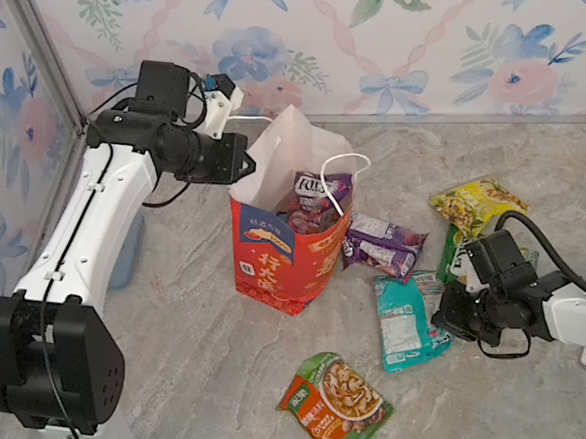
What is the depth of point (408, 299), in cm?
92.8
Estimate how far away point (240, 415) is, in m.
0.847
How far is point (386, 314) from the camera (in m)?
0.917
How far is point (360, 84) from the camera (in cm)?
120.5
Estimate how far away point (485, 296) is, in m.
0.790
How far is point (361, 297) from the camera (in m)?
0.971
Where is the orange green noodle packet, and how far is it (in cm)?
(342, 412), 83.9 cm
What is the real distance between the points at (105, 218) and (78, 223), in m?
0.023
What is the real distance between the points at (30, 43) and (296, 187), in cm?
58.6
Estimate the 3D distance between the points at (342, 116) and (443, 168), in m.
0.258
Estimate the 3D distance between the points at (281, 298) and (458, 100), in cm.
60.0
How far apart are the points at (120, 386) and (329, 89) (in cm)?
82.4
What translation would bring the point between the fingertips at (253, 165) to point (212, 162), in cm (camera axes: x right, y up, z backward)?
-4.1, 0.2, 10.8
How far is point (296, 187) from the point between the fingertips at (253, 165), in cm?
12.5
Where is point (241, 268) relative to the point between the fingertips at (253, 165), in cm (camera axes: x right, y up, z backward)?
-2.3, -16.0, -4.9
